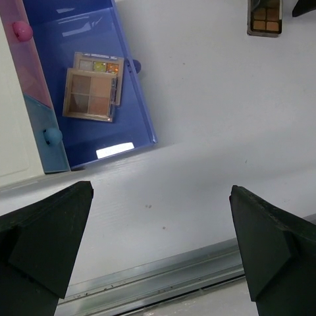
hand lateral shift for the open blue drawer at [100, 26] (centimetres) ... left 10.0
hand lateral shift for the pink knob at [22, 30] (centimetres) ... left 14.3
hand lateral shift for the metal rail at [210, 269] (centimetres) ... right 6.8
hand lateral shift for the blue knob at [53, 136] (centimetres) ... left 11.1
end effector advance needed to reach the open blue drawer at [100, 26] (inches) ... 12.4
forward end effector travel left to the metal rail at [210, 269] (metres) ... 0.041
